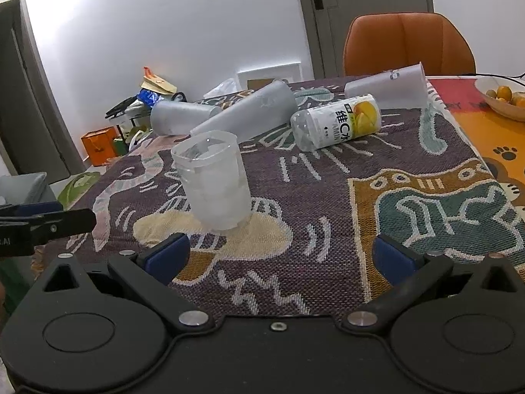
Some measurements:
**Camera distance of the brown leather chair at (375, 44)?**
33.7 inches

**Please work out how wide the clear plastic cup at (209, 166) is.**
2.6 inches

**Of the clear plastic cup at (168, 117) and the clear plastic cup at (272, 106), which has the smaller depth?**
the clear plastic cup at (272, 106)

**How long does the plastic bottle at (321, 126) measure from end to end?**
5.2 inches

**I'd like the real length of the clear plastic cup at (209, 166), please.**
4.3 inches

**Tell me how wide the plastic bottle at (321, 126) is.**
2.3 inches

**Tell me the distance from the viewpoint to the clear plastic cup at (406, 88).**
17.3 inches

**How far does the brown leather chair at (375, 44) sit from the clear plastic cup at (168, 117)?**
27.3 inches

